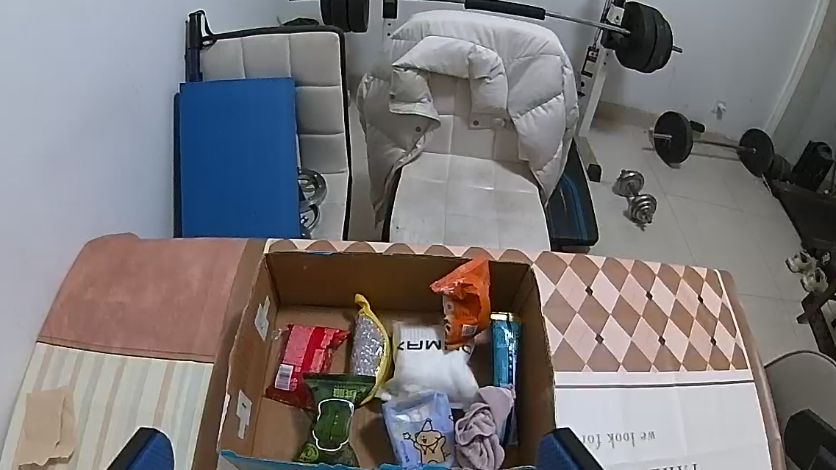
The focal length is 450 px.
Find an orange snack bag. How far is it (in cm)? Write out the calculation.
Position in the image: (463, 298)
Opposite edges: (457, 267), (475, 335)
Apparent size = sqrt((475 - 457)**2 + (335 - 267)**2) = 70 px
Actual size ~ 8.4 cm
Distance from the camera = focal length * actual size / apparent size = 450 * 8.4 / 70 = 54.0 cm
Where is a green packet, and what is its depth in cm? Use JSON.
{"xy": [333, 415], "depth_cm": 49.7}
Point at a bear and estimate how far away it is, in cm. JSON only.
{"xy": [423, 438], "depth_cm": 48.2}
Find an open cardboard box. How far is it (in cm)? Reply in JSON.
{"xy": [542, 361], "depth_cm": 48.0}
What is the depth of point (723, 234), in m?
1.710
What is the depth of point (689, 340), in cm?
59.4
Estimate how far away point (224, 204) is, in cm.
108.0
